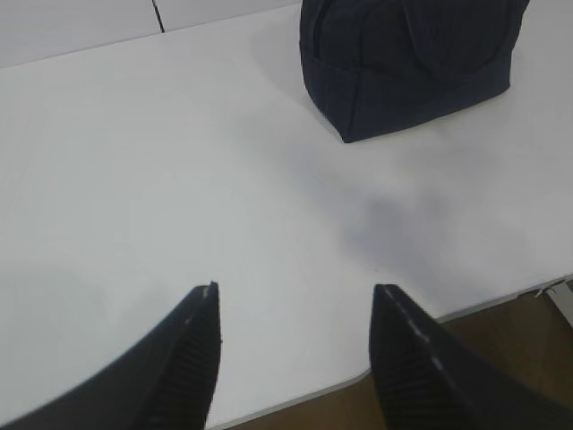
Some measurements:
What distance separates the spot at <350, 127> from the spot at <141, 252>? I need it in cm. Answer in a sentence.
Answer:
They're about 25.5 centimetres apart.
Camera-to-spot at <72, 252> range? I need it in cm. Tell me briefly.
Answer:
Somewhere near 44.3 centimetres.
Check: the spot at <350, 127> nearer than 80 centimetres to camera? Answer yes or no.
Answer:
yes
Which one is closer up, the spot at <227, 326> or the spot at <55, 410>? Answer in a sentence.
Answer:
The spot at <55, 410> is closer.
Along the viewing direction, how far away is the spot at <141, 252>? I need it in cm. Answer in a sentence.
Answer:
That's 44.1 centimetres.
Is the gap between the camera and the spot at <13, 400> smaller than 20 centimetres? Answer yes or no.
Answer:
no
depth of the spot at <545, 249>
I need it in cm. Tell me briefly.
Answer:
Roughly 41.3 centimetres.
